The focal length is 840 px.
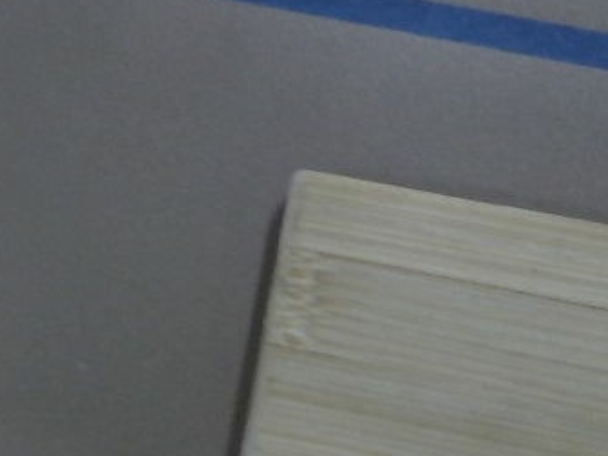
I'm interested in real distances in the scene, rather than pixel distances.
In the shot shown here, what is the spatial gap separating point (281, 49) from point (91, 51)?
50 millimetres

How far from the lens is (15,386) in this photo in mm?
204

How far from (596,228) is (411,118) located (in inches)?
2.06

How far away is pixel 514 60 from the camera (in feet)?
0.728

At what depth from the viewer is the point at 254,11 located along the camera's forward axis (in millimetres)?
220

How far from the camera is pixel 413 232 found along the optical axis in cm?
19.9

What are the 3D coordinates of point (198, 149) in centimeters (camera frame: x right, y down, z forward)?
(-2.7, -2.0, 21.4)

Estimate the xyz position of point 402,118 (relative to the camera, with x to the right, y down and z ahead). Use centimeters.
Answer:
(2.5, -2.8, 21.8)

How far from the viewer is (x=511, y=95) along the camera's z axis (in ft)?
0.724

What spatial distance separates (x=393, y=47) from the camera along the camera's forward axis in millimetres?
221

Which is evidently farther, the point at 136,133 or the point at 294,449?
the point at 136,133

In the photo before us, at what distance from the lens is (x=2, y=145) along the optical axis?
21.2 centimetres

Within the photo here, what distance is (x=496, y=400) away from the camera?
0.637 feet

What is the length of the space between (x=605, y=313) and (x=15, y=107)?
0.505 ft

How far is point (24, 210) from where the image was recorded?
0.689ft

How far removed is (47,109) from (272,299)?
0.256ft

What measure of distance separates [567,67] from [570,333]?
0.071 meters

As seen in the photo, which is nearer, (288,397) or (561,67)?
(288,397)

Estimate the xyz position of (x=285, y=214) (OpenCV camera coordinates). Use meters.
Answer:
(-0.005, -0.003, 0.213)
